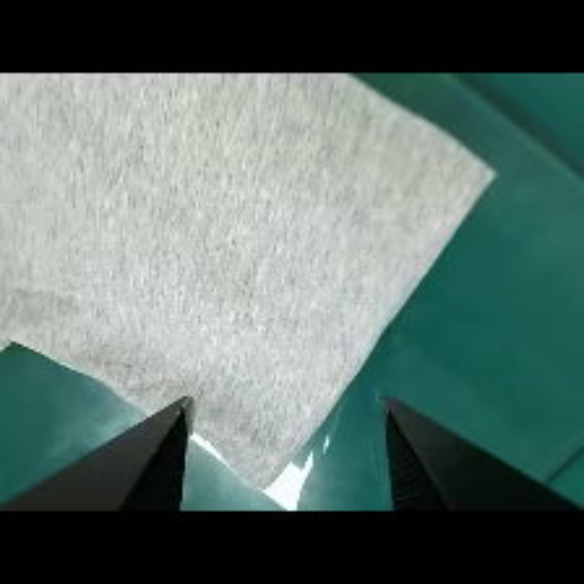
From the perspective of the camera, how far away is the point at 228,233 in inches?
9.99

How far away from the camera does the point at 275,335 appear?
0.263m

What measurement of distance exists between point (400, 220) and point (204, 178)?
82 millimetres

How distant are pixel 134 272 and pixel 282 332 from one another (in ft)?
0.235

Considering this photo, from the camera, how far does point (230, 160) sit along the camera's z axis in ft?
0.807

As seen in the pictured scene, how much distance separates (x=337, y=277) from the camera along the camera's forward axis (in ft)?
0.825

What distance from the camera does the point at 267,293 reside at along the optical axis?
258mm

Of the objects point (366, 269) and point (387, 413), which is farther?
point (366, 269)

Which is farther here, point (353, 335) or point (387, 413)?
point (353, 335)

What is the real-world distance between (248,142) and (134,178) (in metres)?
0.052

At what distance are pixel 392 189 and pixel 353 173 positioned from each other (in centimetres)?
1.7

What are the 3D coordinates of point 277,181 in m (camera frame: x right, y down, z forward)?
(0.010, -0.059, 0.245)

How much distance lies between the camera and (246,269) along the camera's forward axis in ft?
0.843

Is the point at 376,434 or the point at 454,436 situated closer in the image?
the point at 454,436

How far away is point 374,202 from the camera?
242 millimetres

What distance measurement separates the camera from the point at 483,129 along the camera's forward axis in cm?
24.1

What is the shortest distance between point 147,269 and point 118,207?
0.097ft

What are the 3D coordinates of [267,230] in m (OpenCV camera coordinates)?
(0.006, -0.039, 0.251)

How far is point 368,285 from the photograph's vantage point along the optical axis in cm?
25.1

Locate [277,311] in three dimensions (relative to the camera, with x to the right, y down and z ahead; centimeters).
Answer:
(1.0, -0.6, 25.9)
